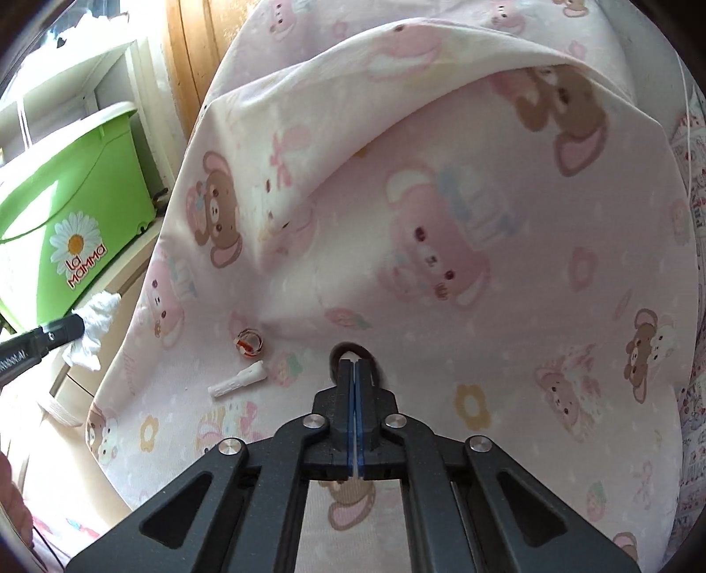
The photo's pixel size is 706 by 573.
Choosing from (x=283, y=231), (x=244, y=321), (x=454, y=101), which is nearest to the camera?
(x=454, y=101)

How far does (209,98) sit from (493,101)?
300 mm

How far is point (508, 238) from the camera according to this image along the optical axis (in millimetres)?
110

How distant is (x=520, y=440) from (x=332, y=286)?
165 millimetres

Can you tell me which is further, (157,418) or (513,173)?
(157,418)

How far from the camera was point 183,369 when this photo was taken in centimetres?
20.9

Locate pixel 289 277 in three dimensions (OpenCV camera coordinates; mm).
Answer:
(-47, -14, 195)

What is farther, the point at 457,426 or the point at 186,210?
the point at 186,210

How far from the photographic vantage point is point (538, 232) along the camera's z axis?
10.2cm

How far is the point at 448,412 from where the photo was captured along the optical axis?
0.165 metres

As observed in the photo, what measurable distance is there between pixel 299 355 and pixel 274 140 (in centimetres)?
15.9

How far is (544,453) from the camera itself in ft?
0.414

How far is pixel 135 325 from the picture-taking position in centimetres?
18.0

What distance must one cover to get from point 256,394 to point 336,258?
12.3cm

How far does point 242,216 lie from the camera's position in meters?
0.198

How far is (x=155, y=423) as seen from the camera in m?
0.173

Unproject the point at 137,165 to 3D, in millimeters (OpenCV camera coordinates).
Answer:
(-422, -258, 359)

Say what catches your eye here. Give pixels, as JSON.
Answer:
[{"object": "dark hair tie", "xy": [354, 349]}]
